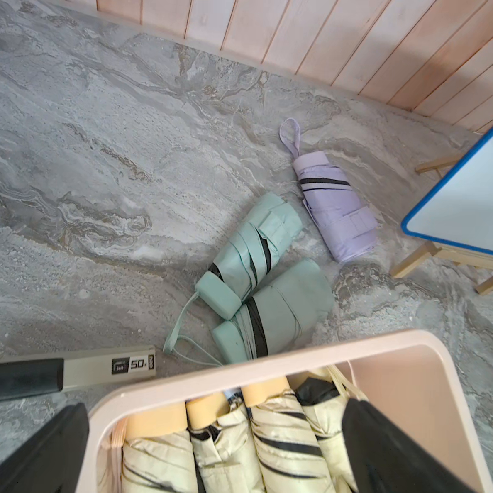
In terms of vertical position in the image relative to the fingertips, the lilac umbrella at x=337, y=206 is further up.
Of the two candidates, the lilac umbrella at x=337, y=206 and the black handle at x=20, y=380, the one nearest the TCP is the black handle.
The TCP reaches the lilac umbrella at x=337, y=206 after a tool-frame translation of 16.8 cm to the right, 3.0 cm down and 30.7 cm forward.
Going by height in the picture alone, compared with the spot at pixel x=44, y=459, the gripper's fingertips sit higher.
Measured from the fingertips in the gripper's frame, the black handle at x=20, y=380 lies 15.4 cm to the left, 9.3 cm down and 9.2 cm forward.
